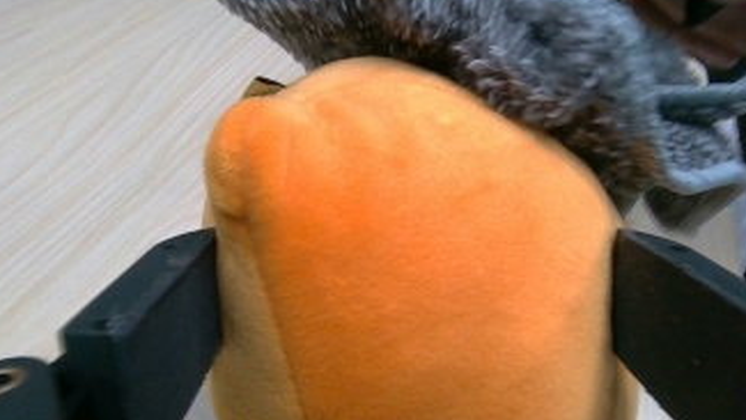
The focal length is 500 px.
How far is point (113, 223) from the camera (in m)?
0.235
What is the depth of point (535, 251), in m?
0.085
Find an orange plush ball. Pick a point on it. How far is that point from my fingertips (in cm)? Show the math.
Where the fingertips would meet: at (415, 251), depth: about 11.2 cm
Orange plush ball: at (418, 377), depth: about 7.9 cm
Ahead = object depth - fingertip depth = 7.9 - 11.2 = -3.3 cm
Right of the fingertips: about -0.3 cm
Down from the fingertips: about 1.8 cm
Straight-line distance = sqrt(ahead^2 + right^2 + down^2) = sqrt((-3.3)^2 + (-0.3)^2 + 1.8^2) = 3.8 cm
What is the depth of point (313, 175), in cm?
8.0
